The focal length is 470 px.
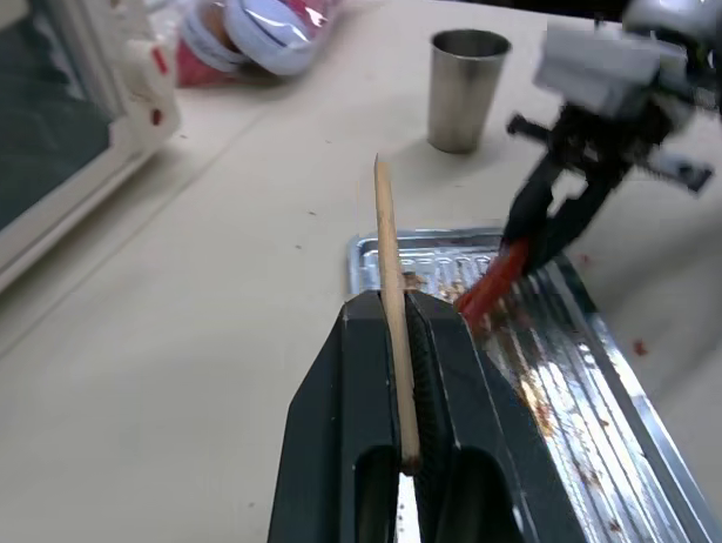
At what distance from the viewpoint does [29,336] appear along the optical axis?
0.270 m

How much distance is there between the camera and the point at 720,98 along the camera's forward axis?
20.5 cm

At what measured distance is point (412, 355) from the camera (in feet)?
0.259

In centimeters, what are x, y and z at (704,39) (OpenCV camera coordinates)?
(15.5, -10.5, 20.6)

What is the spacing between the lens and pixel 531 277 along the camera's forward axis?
0.286m

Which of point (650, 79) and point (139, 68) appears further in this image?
point (139, 68)

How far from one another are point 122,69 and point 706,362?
390 millimetres

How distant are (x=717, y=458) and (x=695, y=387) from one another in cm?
4.0

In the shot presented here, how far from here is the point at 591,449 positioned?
209 millimetres

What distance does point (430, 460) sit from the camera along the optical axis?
6.4 centimetres

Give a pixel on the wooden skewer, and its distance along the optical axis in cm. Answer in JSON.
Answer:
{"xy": [389, 288], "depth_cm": 9.6}

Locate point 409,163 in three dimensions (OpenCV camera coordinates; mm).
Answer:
(40, -91, 391)

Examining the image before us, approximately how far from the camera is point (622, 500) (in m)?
0.192

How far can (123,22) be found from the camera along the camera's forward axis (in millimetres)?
285

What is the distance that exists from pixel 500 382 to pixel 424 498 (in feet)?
0.067

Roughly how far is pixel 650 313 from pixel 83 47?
0.378m

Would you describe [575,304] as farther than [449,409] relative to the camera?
Yes

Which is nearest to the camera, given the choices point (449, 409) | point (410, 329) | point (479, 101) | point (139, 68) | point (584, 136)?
point (449, 409)
